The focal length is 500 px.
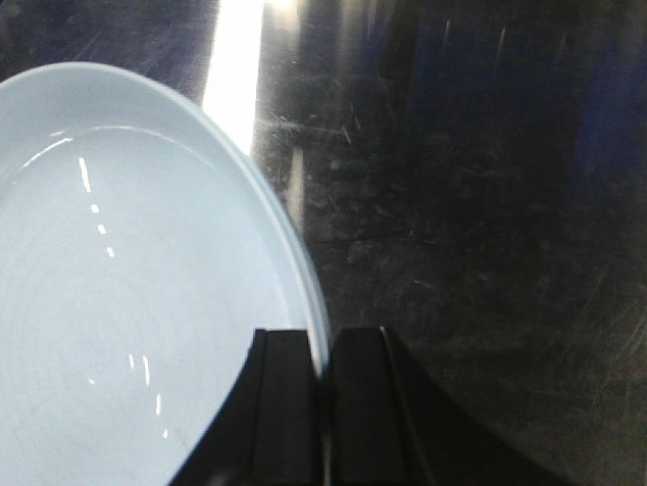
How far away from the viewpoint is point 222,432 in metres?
0.08

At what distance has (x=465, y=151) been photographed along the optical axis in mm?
311

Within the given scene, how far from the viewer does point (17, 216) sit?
0.523 feet

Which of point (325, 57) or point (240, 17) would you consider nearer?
point (325, 57)

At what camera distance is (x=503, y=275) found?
0.27m

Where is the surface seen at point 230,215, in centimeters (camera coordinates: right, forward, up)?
(-2.6, 14.3, 0.8)

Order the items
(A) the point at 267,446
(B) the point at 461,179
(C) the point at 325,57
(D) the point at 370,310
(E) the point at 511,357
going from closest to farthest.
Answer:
(A) the point at 267,446 < (E) the point at 511,357 < (D) the point at 370,310 < (B) the point at 461,179 < (C) the point at 325,57

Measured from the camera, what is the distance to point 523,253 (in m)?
0.27

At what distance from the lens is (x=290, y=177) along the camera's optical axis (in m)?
0.32

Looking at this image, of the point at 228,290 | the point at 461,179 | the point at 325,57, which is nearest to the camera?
the point at 228,290

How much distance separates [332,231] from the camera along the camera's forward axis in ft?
0.98

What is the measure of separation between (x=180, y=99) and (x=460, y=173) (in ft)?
0.70

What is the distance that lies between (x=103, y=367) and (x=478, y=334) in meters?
0.18

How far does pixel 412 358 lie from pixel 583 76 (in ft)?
0.99

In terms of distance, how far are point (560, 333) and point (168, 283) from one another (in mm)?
196

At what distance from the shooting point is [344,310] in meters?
0.28

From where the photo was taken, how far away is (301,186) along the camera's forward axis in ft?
1.05

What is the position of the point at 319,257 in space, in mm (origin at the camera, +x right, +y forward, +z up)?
(-2, 293, -9)

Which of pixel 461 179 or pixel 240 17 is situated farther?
pixel 240 17

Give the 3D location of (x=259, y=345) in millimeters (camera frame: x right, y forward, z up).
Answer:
(-13, 102, -21)

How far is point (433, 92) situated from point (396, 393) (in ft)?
0.94

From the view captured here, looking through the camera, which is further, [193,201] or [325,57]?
[325,57]

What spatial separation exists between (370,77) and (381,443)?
31.3 centimetres
